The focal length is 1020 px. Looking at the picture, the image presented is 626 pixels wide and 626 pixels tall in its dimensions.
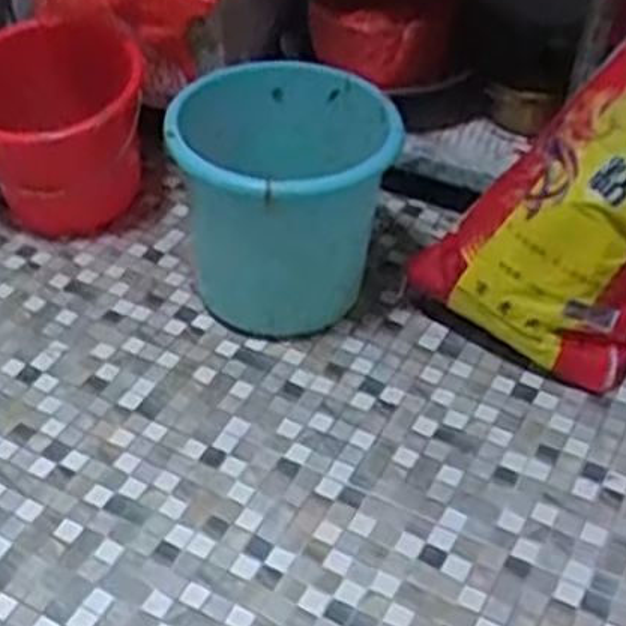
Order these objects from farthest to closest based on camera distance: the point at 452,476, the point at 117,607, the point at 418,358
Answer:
1. the point at 418,358
2. the point at 452,476
3. the point at 117,607

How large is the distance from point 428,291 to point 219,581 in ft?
1.665

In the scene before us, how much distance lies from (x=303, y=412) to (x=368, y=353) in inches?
5.36

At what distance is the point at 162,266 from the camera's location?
61.02 inches

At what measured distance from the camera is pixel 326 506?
47.39 inches

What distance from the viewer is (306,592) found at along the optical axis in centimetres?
111.8

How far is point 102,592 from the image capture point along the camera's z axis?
3.659 ft

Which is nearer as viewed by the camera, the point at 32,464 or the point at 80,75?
the point at 32,464

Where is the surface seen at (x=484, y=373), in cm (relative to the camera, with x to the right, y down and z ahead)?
(22.8, 8.1, 137.5)

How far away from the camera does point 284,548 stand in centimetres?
115.8

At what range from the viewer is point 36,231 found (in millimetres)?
1612

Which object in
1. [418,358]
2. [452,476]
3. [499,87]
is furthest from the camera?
[499,87]

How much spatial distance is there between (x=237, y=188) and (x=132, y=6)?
0.442 metres

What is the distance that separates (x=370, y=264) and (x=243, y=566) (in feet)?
1.796

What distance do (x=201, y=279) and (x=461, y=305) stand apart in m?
0.376

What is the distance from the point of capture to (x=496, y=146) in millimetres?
1591

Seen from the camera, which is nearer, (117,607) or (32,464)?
(117,607)

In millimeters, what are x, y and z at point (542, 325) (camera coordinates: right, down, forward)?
(291, 16, 1316)

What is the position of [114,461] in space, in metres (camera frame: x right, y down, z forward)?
(-0.249, 0.187, 1.257)

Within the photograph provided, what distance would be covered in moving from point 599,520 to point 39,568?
650 millimetres

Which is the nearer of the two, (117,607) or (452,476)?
(117,607)

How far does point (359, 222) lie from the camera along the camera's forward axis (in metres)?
1.381

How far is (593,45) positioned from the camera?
4.815 ft
